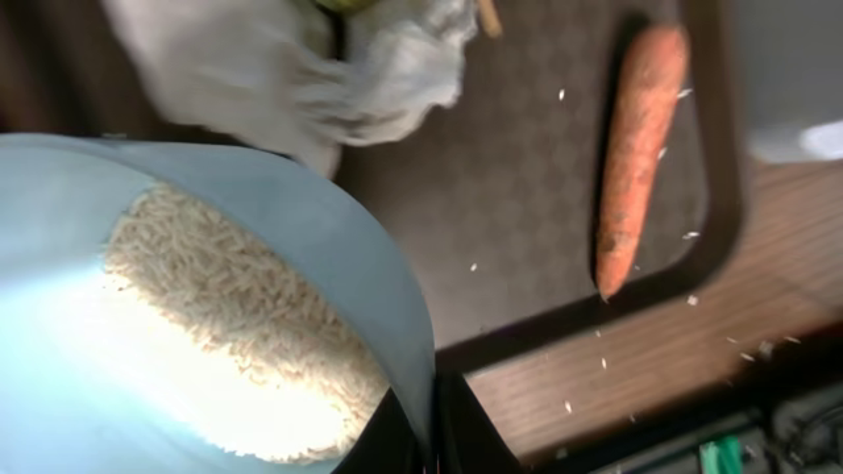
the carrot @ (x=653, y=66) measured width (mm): 23
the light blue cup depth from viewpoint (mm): 122
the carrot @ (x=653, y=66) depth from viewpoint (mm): 186
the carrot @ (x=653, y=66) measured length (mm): 118
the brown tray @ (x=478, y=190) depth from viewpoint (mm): 210
